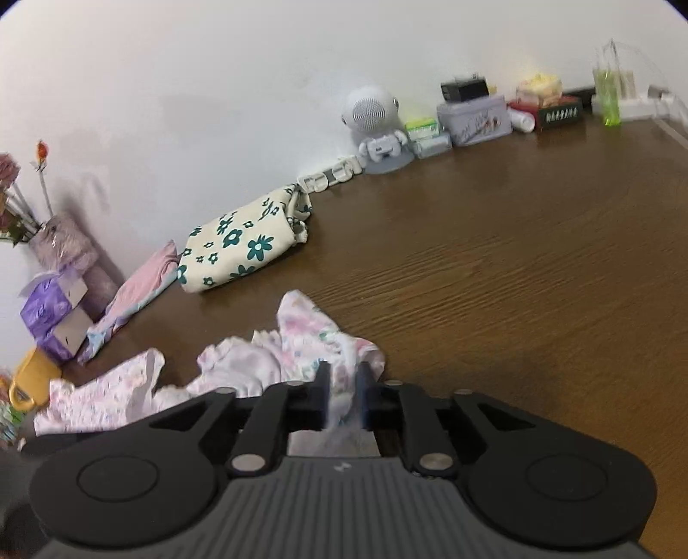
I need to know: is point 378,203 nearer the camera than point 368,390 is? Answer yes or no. no
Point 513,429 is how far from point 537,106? 51.5 cm
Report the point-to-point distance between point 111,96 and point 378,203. 54.8 cm
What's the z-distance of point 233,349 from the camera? 19.5 cm
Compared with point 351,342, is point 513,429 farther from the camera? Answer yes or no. no
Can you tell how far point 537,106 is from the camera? 37.5 cm
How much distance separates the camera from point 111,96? 40.0 cm
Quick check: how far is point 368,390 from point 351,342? 6.4 cm
